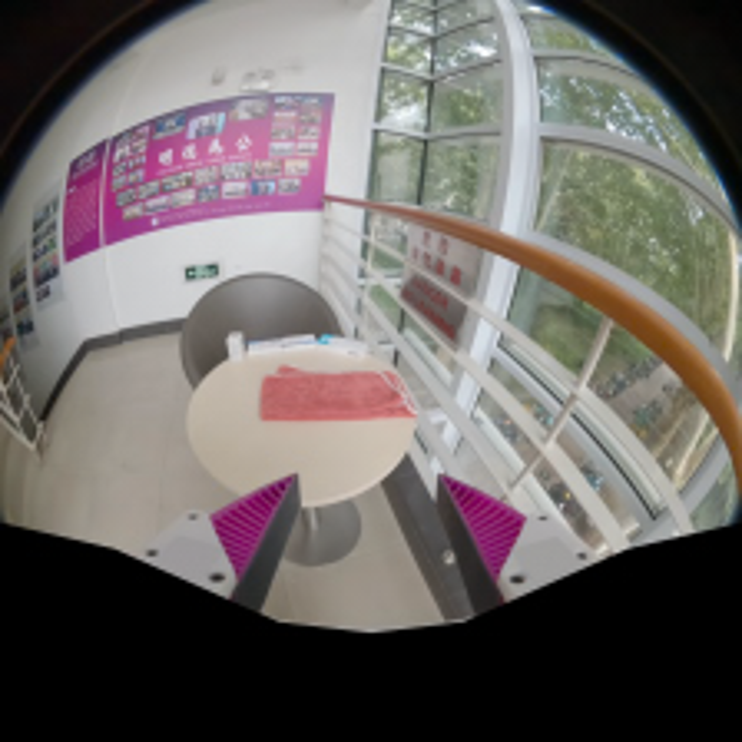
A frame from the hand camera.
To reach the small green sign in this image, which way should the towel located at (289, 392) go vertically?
up

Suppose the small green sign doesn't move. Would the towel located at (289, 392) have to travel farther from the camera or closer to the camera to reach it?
farther

